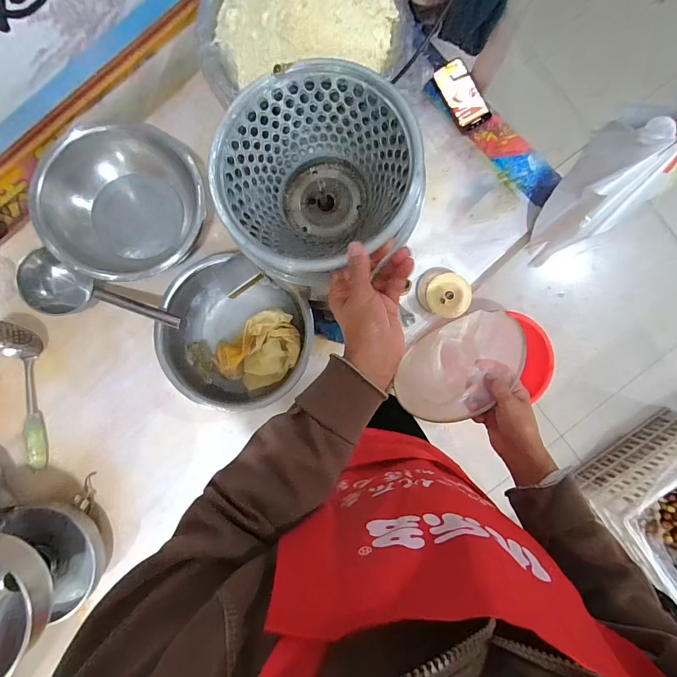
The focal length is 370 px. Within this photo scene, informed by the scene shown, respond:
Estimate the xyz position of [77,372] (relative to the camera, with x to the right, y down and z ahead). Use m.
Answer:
(-0.602, 0.080, 0.850)

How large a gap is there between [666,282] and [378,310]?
5.044ft

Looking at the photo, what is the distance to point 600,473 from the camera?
4.069 feet

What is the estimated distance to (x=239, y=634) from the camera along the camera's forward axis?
195mm

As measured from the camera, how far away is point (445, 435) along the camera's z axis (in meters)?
1.338

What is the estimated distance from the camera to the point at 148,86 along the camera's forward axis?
0.849 metres

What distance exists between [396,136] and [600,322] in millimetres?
1292

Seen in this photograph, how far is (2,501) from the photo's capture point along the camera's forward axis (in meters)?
0.764

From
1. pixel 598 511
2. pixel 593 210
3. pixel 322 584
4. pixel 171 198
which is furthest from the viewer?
pixel 598 511

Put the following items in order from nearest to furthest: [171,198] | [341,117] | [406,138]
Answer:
[406,138]
[341,117]
[171,198]

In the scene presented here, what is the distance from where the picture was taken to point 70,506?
775 mm

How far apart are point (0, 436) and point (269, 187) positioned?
87.0 cm

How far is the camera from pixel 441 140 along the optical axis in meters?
0.850

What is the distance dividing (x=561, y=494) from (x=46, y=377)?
102.0 cm

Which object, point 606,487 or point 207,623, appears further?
point 606,487

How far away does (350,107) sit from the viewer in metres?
0.428

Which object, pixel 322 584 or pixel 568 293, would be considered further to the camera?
pixel 568 293

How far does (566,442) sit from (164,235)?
4.695 ft

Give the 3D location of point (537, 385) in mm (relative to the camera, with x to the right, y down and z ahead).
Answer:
(607, 143, 1102)

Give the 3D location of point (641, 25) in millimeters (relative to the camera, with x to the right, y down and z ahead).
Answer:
(1250, -1286, 1526)

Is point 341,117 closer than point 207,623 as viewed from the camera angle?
No

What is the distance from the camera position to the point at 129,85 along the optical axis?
0.822m

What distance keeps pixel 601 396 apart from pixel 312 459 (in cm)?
141.4
